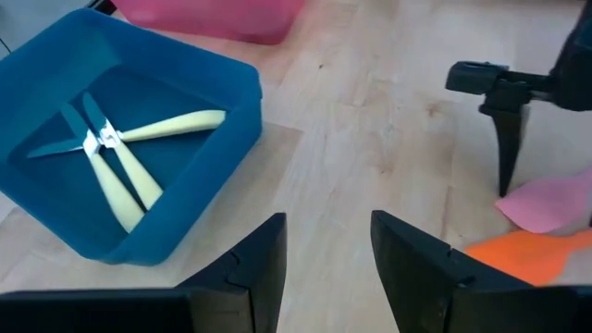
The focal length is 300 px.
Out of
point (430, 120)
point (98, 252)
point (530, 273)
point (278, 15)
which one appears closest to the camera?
point (98, 252)

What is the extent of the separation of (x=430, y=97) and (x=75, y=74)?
15.79 inches

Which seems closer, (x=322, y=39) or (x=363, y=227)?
(x=363, y=227)

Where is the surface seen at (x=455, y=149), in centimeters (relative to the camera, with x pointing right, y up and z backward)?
(14.5, 1.9, -27.4)

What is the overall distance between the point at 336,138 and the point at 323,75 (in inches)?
3.46

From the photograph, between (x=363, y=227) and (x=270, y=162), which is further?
(x=270, y=162)

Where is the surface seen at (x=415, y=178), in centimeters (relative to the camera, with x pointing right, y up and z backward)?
(10.3, -0.8, -26.3)

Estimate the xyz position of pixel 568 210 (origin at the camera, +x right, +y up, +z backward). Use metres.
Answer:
(0.214, -0.032, -0.235)

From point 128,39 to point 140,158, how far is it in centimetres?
14.0

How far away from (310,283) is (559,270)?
0.182 meters

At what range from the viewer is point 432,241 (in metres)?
0.078

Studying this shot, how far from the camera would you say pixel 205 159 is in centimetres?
22.6

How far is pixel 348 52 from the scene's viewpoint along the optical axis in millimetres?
353

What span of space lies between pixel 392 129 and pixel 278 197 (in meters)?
0.129

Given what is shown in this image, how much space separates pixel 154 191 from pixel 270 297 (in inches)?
8.80

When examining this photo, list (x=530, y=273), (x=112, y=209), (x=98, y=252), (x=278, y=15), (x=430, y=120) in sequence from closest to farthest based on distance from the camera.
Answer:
(x=98, y=252) < (x=530, y=273) < (x=112, y=209) < (x=430, y=120) < (x=278, y=15)

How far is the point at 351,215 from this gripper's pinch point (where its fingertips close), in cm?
14.8

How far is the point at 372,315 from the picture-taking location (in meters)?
0.213

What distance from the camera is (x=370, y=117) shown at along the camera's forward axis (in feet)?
0.990

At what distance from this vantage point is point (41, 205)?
0.227 meters

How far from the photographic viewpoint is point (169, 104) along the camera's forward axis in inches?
13.07

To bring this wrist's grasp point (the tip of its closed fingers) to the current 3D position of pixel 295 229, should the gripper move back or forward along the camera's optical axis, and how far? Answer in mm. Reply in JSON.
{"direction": "forward", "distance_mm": 141}

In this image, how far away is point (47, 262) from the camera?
25.5 centimetres

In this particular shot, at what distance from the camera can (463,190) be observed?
10.00 inches

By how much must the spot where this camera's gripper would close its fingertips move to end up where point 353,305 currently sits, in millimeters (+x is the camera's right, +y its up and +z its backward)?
(30, -80, -108)

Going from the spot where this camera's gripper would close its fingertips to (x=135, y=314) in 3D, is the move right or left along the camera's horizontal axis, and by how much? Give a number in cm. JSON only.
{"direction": "left", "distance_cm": 3.0}

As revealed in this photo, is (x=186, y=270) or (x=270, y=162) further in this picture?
(x=270, y=162)
